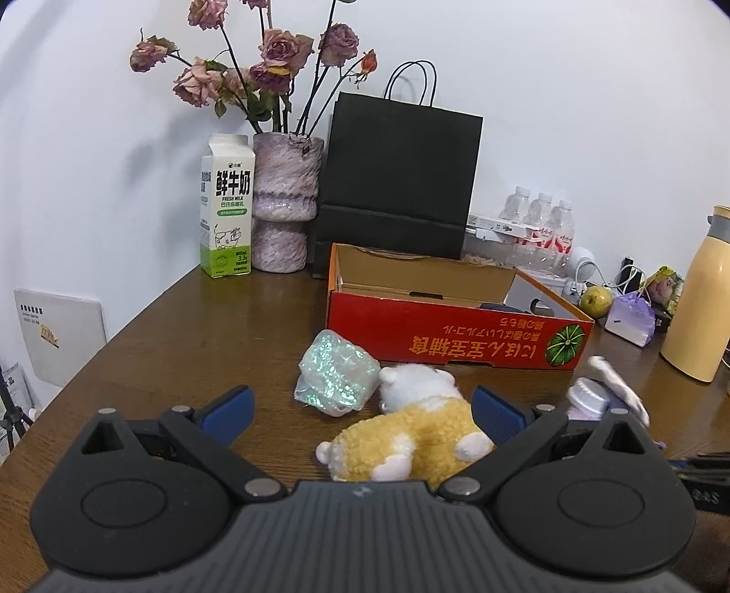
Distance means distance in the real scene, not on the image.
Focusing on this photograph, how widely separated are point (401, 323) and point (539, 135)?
0.603 m

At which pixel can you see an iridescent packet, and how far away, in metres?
(337, 378), 0.241 metres

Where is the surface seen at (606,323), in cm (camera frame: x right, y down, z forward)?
(47.8, 3.8, 54.5)

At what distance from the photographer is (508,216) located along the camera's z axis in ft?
2.203

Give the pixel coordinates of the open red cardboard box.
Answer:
[456, 337]

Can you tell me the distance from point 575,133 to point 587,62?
0.715 ft

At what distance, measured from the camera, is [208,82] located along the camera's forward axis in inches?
14.15

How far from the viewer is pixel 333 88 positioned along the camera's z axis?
570 mm

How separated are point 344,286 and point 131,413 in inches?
15.18

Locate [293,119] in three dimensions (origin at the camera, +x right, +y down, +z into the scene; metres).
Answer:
(-0.136, -0.361, 0.586)

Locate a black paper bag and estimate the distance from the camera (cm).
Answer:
(397,178), 54.3 cm

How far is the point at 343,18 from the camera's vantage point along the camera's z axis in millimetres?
510

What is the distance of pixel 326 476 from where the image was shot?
0.204m

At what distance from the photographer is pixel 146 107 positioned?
539 mm

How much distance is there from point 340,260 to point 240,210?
183mm

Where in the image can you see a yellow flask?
[698,300]

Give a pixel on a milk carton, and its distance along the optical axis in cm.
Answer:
(226,205), 48.8 cm

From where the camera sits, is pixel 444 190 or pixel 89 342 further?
pixel 89 342

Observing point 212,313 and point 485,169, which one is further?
point 485,169

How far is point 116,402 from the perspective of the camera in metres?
0.221

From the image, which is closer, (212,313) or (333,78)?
(212,313)

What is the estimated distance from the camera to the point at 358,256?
539 millimetres
